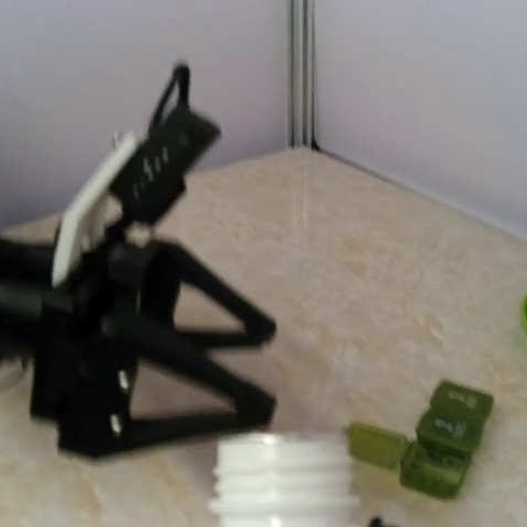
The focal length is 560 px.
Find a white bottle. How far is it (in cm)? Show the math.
Pixel: (278, 480)
Endpoints: (217, 480), (351, 480)
Apparent size = 351 − 217 = 134 px
Physical size ≈ 2.1 cm
Depth = focal length × physical size / apparent size = 560 × 2.1 / 134 = 8.8 cm
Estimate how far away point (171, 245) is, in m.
0.304
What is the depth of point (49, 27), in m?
0.639
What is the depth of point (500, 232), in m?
0.633
